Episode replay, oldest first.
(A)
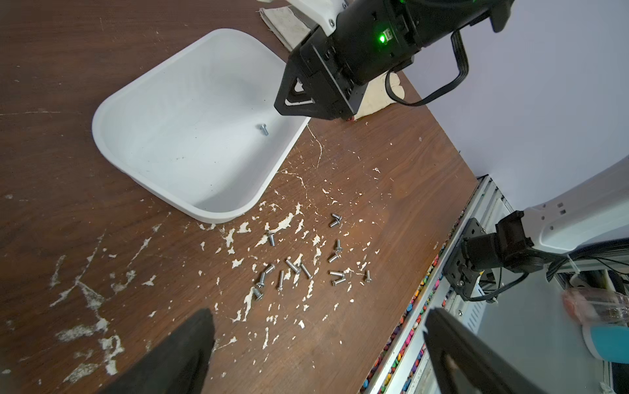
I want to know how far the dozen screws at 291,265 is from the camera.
About 289 mm
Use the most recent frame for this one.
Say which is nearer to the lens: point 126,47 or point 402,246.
Point 126,47
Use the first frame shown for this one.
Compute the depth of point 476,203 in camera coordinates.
About 571 mm
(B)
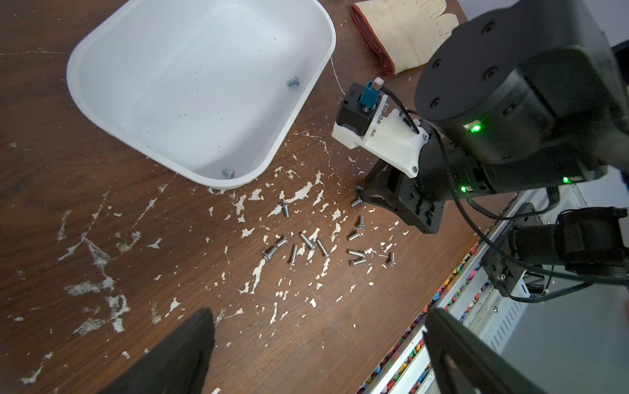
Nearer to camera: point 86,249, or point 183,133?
Point 86,249
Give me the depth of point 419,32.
About 395 mm
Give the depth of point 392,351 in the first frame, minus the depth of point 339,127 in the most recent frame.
116 mm
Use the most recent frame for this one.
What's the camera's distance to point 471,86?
About 108 mm
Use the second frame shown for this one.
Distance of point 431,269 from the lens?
About 328 mm
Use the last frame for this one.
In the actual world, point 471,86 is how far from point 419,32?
About 379 mm
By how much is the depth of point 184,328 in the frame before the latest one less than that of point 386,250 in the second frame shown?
227 mm
